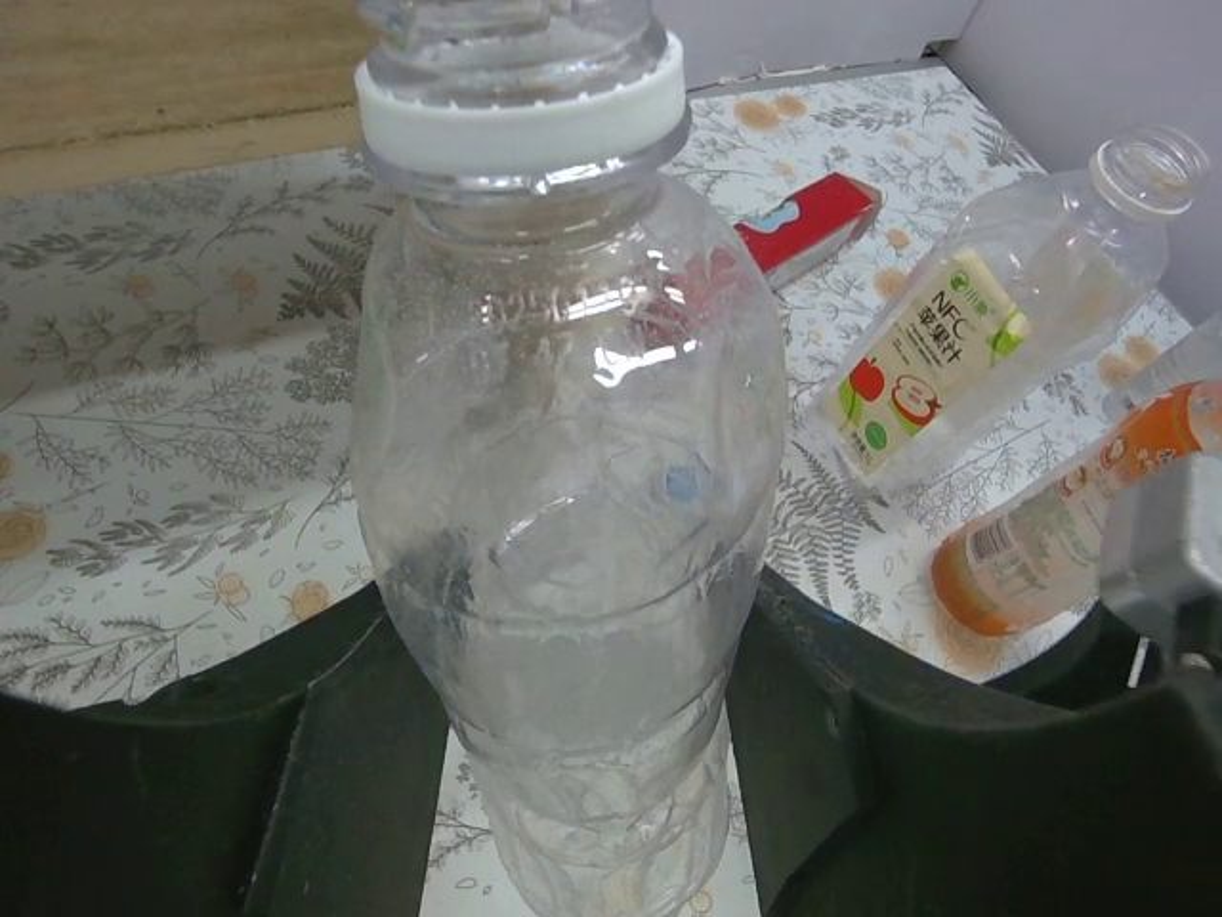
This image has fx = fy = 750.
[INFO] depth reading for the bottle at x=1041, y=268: 31.3 centimetres
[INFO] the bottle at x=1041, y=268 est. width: 8.1 centimetres
